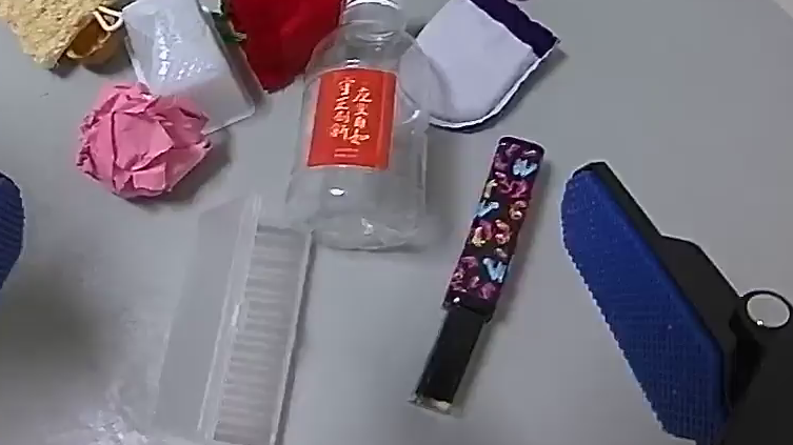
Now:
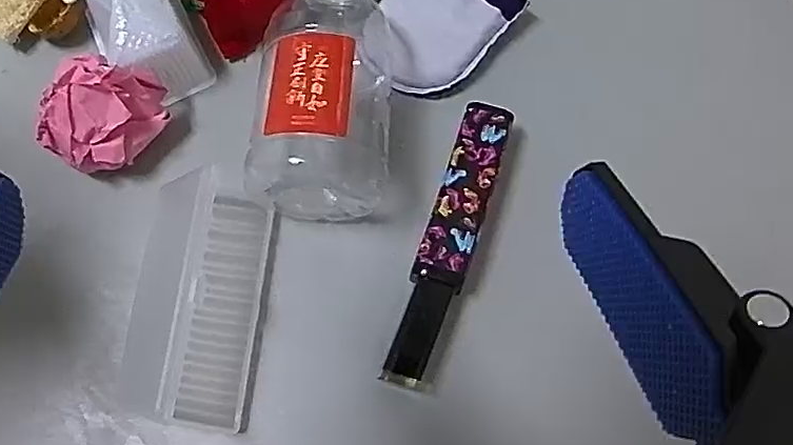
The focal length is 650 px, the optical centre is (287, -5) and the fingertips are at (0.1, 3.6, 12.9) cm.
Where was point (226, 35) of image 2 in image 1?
[266, 66]
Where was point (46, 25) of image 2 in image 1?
[85, 52]
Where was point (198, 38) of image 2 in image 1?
[237, 69]
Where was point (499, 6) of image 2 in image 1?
[531, 43]
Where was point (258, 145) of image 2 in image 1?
[300, 177]
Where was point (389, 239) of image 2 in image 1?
[422, 268]
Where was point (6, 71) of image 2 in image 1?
[46, 95]
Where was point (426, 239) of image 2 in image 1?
[459, 268]
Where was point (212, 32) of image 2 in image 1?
[251, 63]
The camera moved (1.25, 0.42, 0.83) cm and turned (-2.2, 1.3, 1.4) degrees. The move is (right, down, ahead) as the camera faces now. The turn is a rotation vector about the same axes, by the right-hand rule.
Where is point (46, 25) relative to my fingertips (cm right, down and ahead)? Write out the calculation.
Match in image 1: (85, 52)
Lens distortion: too large to triangulate
Estimated depth ≈ 34.6 cm
Right of the camera ≈ -13.5 cm
Down from the camera ≈ 1.7 cm
From the fingertips = (right, down, depth) − fingertips = (-13.5, 1.7, 34.6) − (0.1, 3.6, 12.9) = (-13.6, -1.9, 21.7) cm
Between the fingers? no
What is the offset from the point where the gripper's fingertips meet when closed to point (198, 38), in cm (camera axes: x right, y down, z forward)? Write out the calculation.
Match in image 1: (237, 69)
Lens distortion: small
With the camera's turn undone = (237, 69) rotated by (2.2, -1.3, -1.4) degrees = (224, 45)
Disparity in x = 224 − 198 = 26 px
Pixels from centre = 224 − 287 = -63 px
Depth = (focal length × move right − pixels from centre × move ahead) ÷ disparity = (650 × 1.25 − (-63) × 0.83) ÷ 26 = (812.5 − (-52.29)) ÷ 26 = 864.79 ÷ 26 = 33.3 cm
Right of the camera = (x − centre x) × depth ÷ focal length = (198 − 287) × 33.3 ÷ 650 = -4.6 cm
Down from the camera = (y − centre y) × depth ÷ focal length = (38 − (-5)) × 33.3 ÷ 650 = 2.2 cm
From the fingertips = (right, down, depth) − fingertips = (-4.6, 2.2, 33.3) − (0.1, 3.6, 12.9) = (-4.7, -1.4, 20.4) cm
Between the fingers? no
